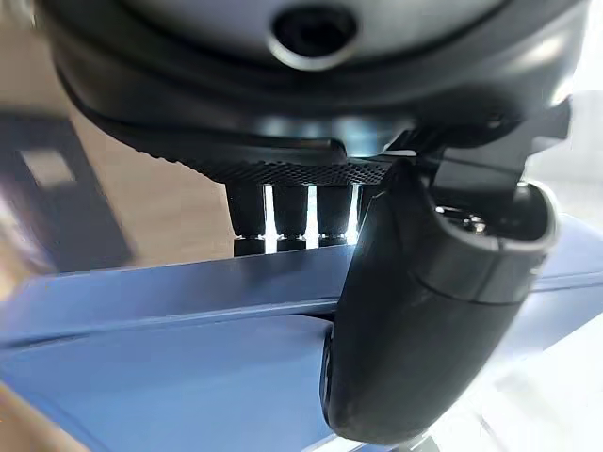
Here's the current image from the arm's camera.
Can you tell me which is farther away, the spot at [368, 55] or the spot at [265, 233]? The spot at [265, 233]
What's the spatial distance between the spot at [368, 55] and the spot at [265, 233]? Approximately 9.6 centimetres
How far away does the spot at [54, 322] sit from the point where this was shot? Approximately 9.4 centimetres
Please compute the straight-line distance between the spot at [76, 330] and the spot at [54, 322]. Approximately 1.0 centimetres
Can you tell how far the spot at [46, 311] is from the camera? Approximately 9.7 centimetres
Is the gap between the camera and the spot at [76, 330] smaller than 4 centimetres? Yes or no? No
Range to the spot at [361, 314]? Approximately 7.6 centimetres
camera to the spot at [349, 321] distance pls Approximately 8.2 centimetres
